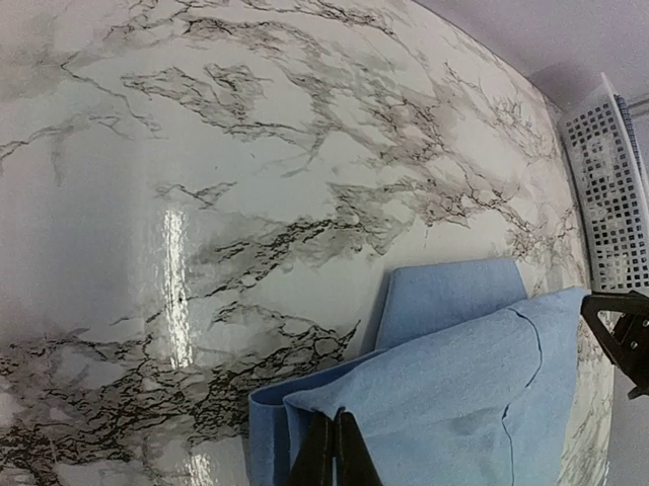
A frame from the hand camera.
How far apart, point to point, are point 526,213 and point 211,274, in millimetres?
Around 290 mm.
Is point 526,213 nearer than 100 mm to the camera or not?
No.
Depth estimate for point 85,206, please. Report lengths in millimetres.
Depth: 110 mm.
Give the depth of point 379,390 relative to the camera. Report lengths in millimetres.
Estimated at 129 mm.
